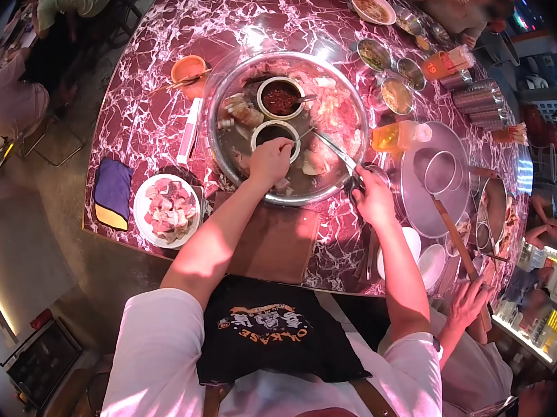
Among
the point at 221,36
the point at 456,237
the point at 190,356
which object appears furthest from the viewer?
the point at 221,36

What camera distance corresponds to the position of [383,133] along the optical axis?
54.0cm

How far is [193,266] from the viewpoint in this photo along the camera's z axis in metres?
0.327

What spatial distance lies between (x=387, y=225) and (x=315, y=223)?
0.740ft

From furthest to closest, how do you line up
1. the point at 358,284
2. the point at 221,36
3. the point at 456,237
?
the point at 358,284
the point at 221,36
the point at 456,237

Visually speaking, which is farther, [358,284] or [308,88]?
[358,284]

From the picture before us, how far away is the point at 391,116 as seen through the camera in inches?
22.77

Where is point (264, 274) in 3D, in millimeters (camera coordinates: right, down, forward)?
(-39, 188, 598)

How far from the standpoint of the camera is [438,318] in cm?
55.1

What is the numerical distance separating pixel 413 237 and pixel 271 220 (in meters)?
0.441

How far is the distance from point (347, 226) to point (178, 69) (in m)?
0.617

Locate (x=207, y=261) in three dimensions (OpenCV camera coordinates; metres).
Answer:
(-0.117, 0.088, 0.341)

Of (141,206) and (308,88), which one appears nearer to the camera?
(141,206)

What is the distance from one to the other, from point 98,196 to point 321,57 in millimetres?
783

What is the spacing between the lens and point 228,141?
1.797 ft

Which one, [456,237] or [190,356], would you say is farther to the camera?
[456,237]

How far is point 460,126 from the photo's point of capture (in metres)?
0.620

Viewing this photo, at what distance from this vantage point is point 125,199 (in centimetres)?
50.6

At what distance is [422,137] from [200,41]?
0.647m

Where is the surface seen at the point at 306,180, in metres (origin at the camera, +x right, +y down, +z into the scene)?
(0.074, -0.075, 0.584)

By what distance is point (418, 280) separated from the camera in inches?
14.06

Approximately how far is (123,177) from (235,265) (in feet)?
1.339

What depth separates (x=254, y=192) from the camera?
1.300 feet
